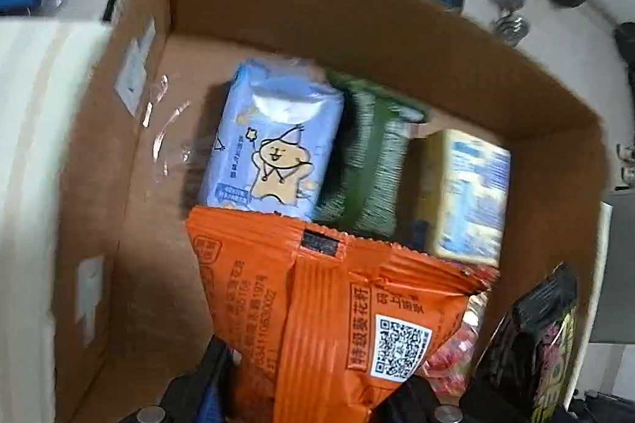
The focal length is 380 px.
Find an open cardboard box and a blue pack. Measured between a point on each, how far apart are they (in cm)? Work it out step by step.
Open cardboard box: at (97, 221), depth ≈ 17.0 cm
Blue pack: at (273, 139), depth ≈ 20.8 cm
Difference in the image plane ≈ 9.8 cm
Depth difference = 20.8 - 17.0 = 3.8 cm
Total distance = √(difference in the image plane² + depth difference²) = √(9.8² + 3.8²) = 10.5 cm
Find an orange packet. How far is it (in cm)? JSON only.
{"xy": [325, 350], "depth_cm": 8.2}
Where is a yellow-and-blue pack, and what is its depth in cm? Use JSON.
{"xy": [468, 196], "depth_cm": 23.3}
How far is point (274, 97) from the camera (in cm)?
20.5
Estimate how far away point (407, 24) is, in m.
0.184
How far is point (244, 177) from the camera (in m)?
0.206
